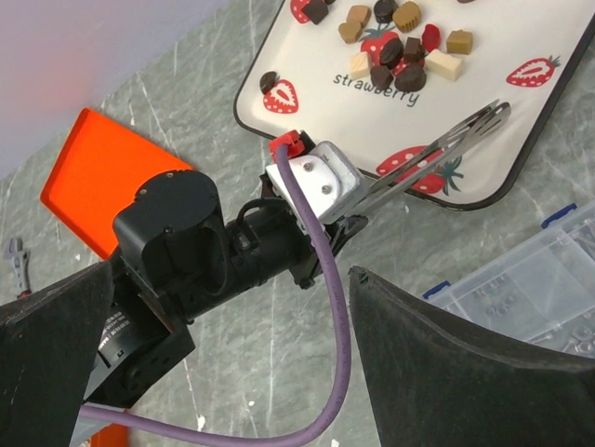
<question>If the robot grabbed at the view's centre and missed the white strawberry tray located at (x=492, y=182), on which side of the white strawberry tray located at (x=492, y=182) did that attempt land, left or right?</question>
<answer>left</answer>
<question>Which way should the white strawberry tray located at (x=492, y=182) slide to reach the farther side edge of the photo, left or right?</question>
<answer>left</answer>
